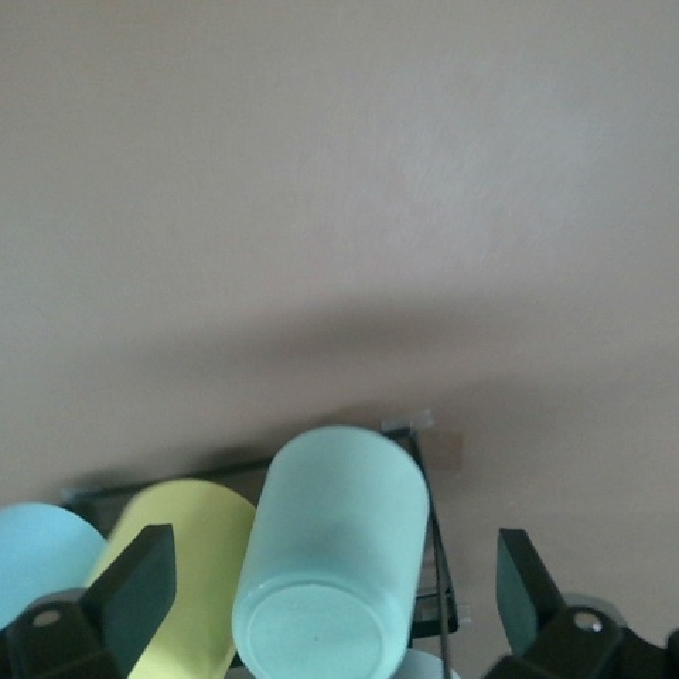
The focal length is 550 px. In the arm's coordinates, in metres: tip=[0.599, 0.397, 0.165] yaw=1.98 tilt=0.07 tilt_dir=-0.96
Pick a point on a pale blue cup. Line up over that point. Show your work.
Pale blue cup: at (331, 572)
Spot straight below the gripper: (360, 465)
Error right in the picture ≈ -0.005 m
Error up in the picture ≈ -0.020 m
Picture right, in the arm's axes = (cos(yaw), sin(yaw)) = (cos(1.98), sin(1.98)) = (-0.398, 0.917)
Picture up, in the arm's axes = (-sin(yaw), cos(yaw)) = (-0.917, -0.398)
Move = error right × picture right + error up × picture up = -0.005 × (-0.398, 0.917) + (-0.020) × (-0.917, -0.398) = (0.020, 0.003) m
Target = tip + move = (0.599, 0.397) + (0.020, 0.003) = (0.619, 0.400) m
Distance to move = √(0.020² + 0.003²) = 0.02022 m
Lined up before the move (within 0.02 m)? 0.02022 ≥ 0.02, so no
